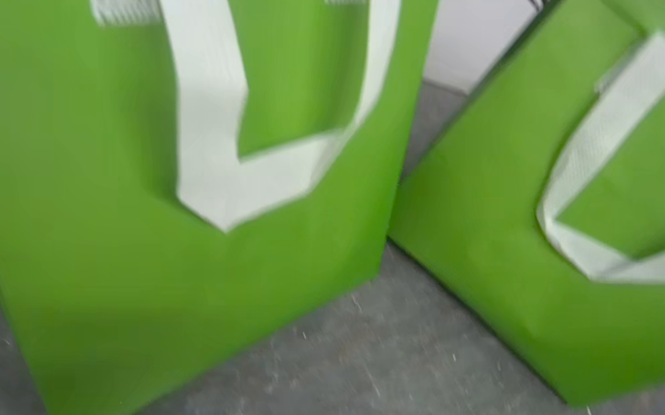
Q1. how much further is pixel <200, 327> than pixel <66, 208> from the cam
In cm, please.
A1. Approximately 7.4 centimetres.

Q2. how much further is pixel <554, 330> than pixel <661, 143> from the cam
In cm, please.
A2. Approximately 7.2 centimetres.

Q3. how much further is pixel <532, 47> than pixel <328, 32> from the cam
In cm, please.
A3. Approximately 10.0 centimetres.

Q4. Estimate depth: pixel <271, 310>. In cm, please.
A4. Approximately 25.6 centimetres.

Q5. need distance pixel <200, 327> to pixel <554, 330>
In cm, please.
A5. Approximately 29.4 centimetres.

